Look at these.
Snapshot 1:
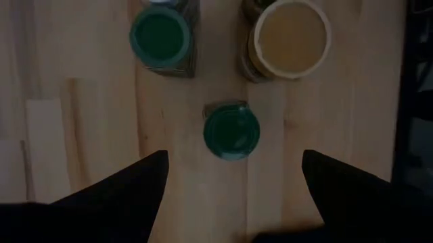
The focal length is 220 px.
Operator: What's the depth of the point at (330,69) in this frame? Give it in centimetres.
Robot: ~27.4 cm
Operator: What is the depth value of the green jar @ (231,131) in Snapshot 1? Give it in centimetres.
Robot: ~16.8 cm
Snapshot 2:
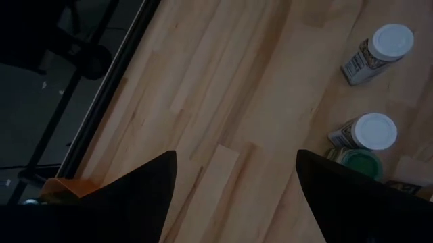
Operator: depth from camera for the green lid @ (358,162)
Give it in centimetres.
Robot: ~25.6 cm
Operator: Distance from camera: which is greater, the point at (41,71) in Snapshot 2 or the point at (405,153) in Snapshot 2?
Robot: the point at (41,71) in Snapshot 2
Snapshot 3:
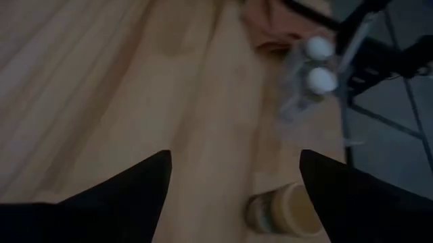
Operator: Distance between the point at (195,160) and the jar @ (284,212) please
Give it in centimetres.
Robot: ~15.5 cm
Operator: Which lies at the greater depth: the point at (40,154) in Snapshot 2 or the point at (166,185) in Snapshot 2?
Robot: the point at (40,154) in Snapshot 2
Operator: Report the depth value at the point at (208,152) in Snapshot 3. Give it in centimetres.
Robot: ~35.1 cm
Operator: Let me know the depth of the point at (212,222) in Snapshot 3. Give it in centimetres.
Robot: ~30.8 cm
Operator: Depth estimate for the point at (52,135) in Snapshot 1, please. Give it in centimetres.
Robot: ~27.4 cm
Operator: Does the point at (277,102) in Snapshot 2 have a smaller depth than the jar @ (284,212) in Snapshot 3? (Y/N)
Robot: N
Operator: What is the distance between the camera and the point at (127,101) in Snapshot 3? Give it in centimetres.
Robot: ~34.2 cm
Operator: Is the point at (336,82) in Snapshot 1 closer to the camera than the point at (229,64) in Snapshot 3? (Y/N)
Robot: Y
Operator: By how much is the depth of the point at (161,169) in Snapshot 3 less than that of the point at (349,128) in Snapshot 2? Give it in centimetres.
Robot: 18.6 cm
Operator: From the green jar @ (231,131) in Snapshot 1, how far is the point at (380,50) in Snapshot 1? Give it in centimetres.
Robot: ~24.2 cm
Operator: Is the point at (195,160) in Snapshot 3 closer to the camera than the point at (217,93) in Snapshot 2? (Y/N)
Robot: Y
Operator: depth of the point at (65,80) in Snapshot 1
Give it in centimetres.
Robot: ~26.5 cm
